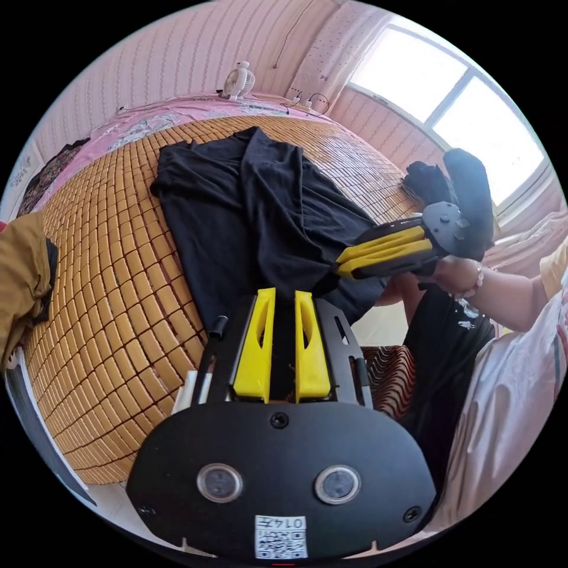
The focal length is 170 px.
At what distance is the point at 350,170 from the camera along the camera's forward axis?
1.356 feet

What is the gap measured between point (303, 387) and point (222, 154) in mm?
428

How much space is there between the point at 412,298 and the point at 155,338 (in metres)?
0.468

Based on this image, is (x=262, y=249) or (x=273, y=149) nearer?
(x=262, y=249)

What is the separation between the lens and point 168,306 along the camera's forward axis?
0.532ft

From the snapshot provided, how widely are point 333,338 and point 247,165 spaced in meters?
0.327

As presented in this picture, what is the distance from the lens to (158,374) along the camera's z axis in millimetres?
131

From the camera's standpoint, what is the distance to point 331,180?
31.4cm

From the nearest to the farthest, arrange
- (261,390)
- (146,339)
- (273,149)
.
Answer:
(261,390) → (146,339) → (273,149)

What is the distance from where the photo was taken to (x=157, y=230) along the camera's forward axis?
0.185m

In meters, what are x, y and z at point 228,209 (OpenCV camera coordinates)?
(-0.086, -0.118, 0.222)

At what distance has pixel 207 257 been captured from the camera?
0.190 metres

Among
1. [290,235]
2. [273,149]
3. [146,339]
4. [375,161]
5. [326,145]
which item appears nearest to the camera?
[146,339]

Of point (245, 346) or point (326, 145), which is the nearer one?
point (245, 346)

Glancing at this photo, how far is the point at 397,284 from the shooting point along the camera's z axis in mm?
383

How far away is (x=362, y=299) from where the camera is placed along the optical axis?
9.21 inches

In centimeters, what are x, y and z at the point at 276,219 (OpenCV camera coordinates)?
(-1.6, -10.5, 23.9)

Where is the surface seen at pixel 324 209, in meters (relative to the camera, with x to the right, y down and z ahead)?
(0.069, -0.145, 0.279)

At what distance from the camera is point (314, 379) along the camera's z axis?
0.210 feet

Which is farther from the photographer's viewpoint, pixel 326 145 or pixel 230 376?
pixel 326 145

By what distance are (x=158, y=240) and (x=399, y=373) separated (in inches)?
16.84

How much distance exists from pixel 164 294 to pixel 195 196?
15.4 centimetres
